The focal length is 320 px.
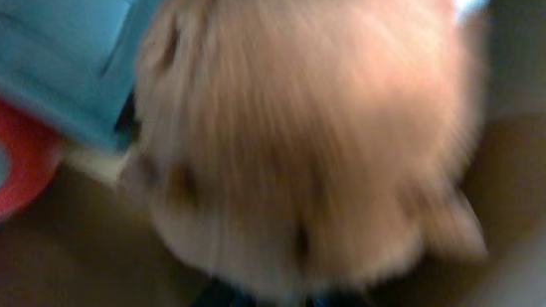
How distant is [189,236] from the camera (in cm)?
7.0

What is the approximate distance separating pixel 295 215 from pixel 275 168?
0.40 inches

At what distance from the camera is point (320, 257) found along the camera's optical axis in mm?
64

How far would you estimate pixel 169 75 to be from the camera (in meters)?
0.064

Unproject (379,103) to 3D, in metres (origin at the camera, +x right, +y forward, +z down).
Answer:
(0.020, 0.061, -0.010)

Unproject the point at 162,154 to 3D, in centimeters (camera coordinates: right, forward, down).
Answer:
(-2.3, 6.8, 0.0)

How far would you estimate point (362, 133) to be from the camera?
0.200 ft

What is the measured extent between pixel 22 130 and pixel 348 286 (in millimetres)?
100

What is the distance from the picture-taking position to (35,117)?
0.097 metres

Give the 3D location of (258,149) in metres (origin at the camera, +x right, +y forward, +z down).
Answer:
(-0.003, 0.062, -0.001)

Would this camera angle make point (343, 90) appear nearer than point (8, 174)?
Yes

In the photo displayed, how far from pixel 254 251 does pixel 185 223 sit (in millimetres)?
16

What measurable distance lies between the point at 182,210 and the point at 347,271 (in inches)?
1.42

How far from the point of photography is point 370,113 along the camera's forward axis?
6.1cm

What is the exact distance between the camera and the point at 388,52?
62 millimetres

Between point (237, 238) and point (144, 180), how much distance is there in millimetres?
24

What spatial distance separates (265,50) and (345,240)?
0.040 m

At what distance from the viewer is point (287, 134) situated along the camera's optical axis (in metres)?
0.060

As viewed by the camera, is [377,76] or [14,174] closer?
[377,76]

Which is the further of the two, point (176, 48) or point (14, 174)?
point (14, 174)

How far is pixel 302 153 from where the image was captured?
61 millimetres
